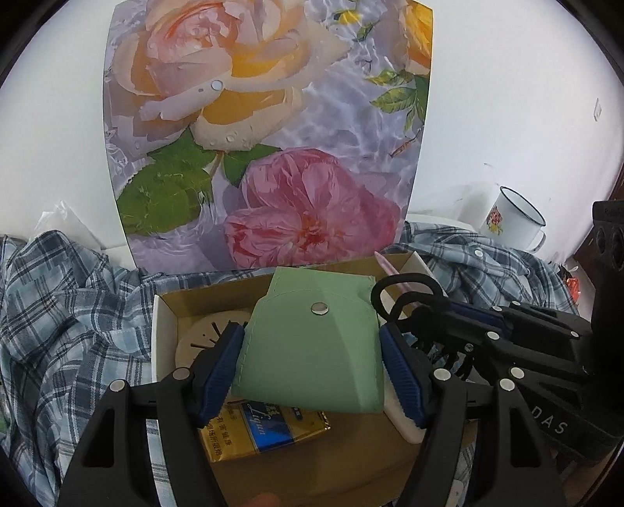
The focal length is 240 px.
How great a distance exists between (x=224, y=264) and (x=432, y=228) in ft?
0.83

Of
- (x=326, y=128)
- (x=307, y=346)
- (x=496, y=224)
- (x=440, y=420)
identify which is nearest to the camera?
(x=440, y=420)

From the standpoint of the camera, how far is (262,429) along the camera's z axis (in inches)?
5.00

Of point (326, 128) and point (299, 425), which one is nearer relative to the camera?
point (299, 425)

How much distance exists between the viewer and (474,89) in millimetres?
212

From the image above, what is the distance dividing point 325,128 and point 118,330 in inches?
9.56

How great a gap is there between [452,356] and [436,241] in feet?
0.57

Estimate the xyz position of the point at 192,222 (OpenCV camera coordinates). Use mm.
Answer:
(-108, -37, 198)

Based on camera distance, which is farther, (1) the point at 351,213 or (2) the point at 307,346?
(1) the point at 351,213

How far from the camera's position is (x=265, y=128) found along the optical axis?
0.17 metres

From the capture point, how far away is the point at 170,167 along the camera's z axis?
6.44 inches

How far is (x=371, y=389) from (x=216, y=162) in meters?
0.19

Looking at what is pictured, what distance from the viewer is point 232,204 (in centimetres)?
19.8

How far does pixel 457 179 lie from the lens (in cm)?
32.5

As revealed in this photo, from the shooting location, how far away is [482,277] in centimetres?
22.6

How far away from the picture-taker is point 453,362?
123 mm

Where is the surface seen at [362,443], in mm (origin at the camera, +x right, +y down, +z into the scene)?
(38, 134, 139)

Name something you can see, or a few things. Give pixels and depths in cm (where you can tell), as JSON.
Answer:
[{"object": "green pouch", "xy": [312, 351], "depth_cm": 10.3}, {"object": "enamel mug", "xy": [515, 220], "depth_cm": 26.6}, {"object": "round slotted disc", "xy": [199, 335], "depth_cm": 15.6}, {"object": "open cardboard box", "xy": [168, 308], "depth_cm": 16.7}, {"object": "floral board", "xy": [269, 133], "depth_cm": 16.8}, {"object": "pink stick", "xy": [390, 269]}]
